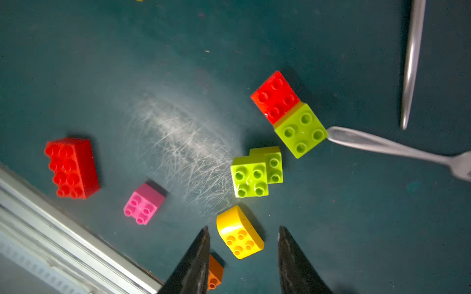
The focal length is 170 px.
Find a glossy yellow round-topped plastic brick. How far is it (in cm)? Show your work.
Pixel: (239, 233)
Edges: (223, 212), (252, 254)
Span in the image = sqrt((252 - 223)**2 + (254 - 212)**2) = 51 px
True span ~ 5.9 cm
Depth = focal length * true span / span in the image = 170 * 5.9 / 51 = 19.7 cm
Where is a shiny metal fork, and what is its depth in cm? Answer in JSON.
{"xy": [382, 146], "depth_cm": 16.4}
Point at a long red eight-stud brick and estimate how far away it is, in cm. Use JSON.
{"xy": [72, 168], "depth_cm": 18.4}
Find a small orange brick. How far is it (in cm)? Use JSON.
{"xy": [215, 273], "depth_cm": 21.5}
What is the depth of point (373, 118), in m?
0.160
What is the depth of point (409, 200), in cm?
18.0
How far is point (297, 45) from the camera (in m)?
0.148
